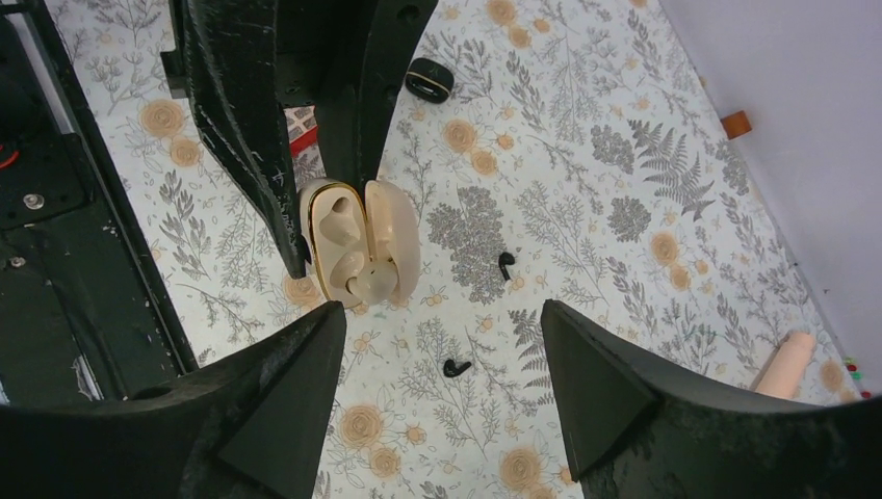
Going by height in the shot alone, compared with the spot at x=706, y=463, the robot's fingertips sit higher.
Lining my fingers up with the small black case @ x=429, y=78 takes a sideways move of 0.7 inches to the left.
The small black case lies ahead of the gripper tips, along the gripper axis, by 15.0 inches.
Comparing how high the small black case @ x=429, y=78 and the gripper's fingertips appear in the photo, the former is higher.
